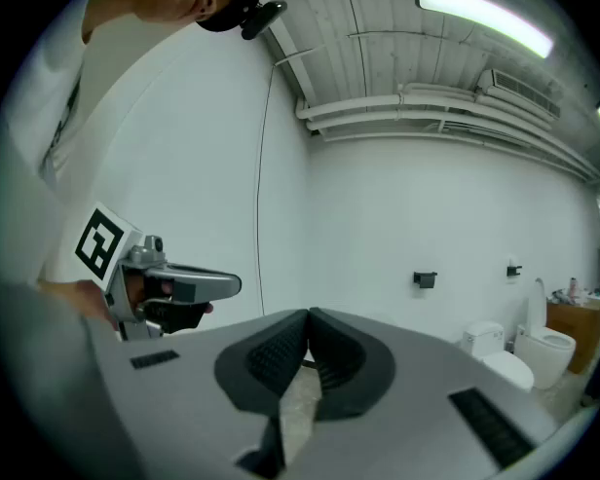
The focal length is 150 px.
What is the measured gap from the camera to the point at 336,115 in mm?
1181

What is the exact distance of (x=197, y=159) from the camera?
17.33 inches

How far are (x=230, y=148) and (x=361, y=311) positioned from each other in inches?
58.45

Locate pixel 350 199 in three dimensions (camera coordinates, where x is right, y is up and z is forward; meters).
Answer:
(0.471, 0.386, 1.306)

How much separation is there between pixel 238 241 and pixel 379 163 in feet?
4.688

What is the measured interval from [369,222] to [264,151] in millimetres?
1016

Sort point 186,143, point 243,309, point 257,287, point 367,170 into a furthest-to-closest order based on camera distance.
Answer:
point 367,170, point 257,287, point 243,309, point 186,143

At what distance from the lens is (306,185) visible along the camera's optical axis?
1.435 m

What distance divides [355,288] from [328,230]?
0.584 metres

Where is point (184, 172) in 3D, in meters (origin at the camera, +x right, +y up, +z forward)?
(-0.396, 0.224, 0.405)

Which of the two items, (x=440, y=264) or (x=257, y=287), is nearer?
(x=257, y=287)

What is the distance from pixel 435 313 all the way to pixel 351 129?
203.0 cm

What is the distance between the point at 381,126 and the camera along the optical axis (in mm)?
1244

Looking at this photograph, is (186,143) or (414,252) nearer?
(186,143)

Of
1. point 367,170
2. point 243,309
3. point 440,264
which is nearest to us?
point 243,309

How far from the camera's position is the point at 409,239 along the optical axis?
3.535ft

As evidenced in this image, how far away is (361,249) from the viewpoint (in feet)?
4.029

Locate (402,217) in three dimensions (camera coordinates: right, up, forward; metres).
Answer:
(0.901, 0.193, 1.114)

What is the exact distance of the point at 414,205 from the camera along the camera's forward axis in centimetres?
107.8

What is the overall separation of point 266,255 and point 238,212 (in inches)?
12.63

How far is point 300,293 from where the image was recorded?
1351 millimetres

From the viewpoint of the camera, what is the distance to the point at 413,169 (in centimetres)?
109.3

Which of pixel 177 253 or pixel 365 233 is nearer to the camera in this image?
pixel 177 253
